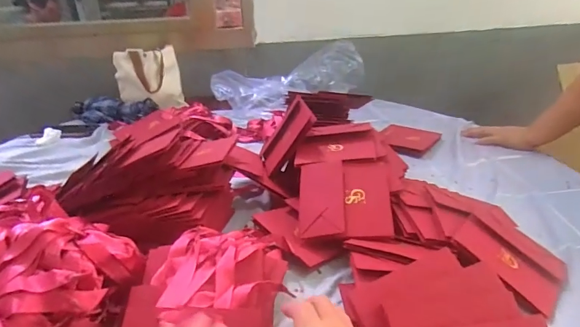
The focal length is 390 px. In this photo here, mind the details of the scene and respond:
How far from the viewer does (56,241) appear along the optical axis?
410 millimetres

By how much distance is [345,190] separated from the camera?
0.617 m

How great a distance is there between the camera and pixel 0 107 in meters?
1.478

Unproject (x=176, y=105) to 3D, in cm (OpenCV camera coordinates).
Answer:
(-36.4, -18.7, 123.8)

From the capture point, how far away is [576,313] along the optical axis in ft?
1.604

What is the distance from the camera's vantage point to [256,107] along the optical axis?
1.247m

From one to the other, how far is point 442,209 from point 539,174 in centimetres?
36.2

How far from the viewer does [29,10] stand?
205.7 cm

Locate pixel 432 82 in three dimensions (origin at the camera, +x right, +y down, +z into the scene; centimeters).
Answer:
(65.4, -37.5, 177.2)

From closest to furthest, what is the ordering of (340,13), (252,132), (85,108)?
1. (252,132)
2. (85,108)
3. (340,13)

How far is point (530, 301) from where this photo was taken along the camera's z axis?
0.483 meters

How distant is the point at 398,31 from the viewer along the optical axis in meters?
1.622

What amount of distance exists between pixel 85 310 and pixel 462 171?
2.443 feet

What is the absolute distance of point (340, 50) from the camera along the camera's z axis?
1308 mm

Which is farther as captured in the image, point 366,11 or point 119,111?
point 366,11

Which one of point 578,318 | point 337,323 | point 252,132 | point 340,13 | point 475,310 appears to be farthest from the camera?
point 340,13

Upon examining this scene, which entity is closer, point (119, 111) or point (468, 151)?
point (468, 151)

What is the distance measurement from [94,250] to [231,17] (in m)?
1.863

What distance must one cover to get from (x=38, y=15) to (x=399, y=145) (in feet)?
7.103

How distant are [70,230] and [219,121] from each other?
25.22 inches

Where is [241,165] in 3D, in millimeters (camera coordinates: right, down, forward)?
(-87, 4, 686)

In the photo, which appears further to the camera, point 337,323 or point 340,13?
point 340,13

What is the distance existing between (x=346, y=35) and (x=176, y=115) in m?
0.860
